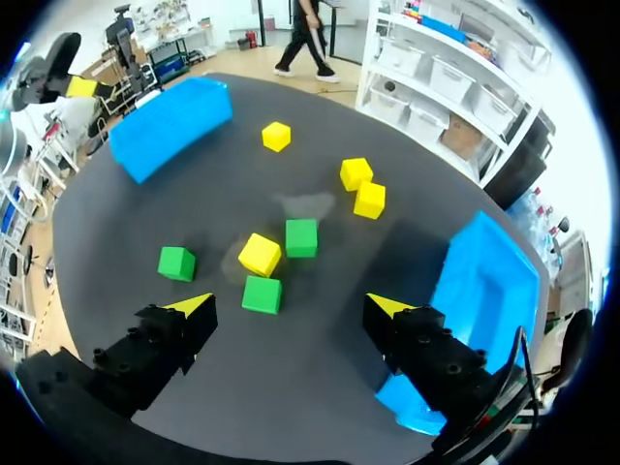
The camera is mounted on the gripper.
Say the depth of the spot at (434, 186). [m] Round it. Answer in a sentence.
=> The distance between the lens and the spot at (434, 186) is 0.26 m.
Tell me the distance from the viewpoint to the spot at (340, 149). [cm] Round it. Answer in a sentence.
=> Seen from the camera, the spot at (340, 149) lies at a depth of 29 cm.
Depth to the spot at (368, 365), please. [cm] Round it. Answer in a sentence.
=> The spot at (368, 365) appears at a camera distance of 16 cm.
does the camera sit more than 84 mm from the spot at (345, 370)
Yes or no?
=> yes
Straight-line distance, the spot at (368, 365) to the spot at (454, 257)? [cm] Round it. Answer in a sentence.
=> The Euclidean distance from the spot at (368, 365) to the spot at (454, 257) measures 16 cm.
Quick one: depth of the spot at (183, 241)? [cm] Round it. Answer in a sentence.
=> The camera sees the spot at (183, 241) at a depth of 22 cm.
